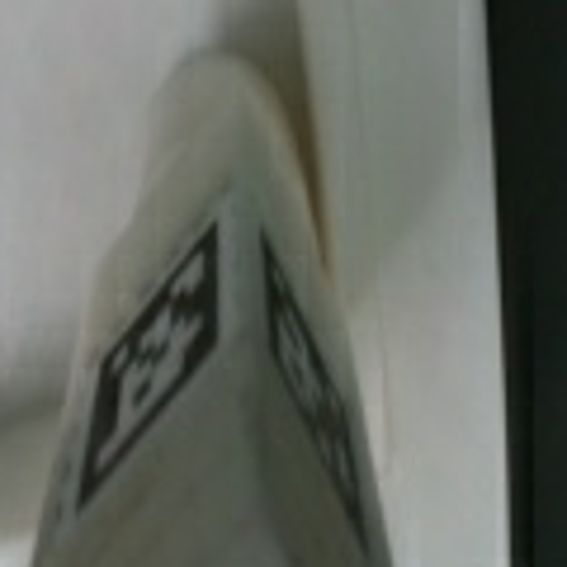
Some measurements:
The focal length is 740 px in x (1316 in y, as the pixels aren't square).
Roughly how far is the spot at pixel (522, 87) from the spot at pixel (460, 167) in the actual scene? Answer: Roughly 3.5 cm in a straight line.
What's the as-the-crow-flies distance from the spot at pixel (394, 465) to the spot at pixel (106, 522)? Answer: Close to 7.3 cm.
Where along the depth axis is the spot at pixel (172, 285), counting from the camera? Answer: Depth: 9.8 cm.
